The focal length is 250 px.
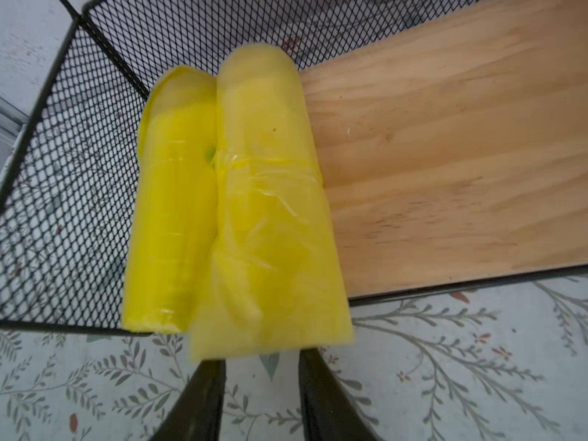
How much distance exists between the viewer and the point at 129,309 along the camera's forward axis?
0.340ft

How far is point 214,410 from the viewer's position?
75 mm

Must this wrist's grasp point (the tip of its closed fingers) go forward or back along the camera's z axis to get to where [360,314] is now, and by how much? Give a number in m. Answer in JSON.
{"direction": "forward", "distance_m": 0.033}

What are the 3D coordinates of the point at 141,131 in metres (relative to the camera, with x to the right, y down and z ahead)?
(-0.092, -0.050, 0.138)

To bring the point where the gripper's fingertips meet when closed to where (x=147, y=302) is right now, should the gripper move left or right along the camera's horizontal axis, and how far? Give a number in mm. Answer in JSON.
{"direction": "left", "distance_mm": 53}

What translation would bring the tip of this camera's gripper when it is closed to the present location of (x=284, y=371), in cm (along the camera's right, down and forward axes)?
(0.5, 2.2, 3.0)

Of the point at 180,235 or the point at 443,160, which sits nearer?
the point at 180,235

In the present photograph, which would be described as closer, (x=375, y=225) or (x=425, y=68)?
(x=375, y=225)

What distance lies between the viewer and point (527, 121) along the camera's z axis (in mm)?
129

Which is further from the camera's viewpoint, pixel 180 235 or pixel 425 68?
pixel 425 68

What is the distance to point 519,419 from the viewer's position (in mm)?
104

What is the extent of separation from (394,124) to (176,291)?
138mm

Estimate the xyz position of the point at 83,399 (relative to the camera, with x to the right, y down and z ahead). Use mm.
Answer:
(-131, 105, 141)

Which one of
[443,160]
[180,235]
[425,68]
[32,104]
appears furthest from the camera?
[32,104]

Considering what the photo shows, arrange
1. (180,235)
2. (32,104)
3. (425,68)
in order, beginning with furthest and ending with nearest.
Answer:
(32,104) > (425,68) > (180,235)

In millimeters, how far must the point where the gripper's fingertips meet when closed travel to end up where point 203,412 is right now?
32

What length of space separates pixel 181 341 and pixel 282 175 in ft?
0.375

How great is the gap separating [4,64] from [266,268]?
434 millimetres

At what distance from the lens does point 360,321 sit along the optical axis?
0.127m

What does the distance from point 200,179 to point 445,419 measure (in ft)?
0.471

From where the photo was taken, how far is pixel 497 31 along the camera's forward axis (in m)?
0.154

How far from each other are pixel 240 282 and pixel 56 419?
173 millimetres

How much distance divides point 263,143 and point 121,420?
16.5cm

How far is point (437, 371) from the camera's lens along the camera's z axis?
0.374 ft

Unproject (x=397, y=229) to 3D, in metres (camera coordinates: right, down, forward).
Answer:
(0.048, 0.004, 0.122)

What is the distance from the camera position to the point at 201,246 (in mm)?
107

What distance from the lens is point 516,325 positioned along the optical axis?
0.376 ft
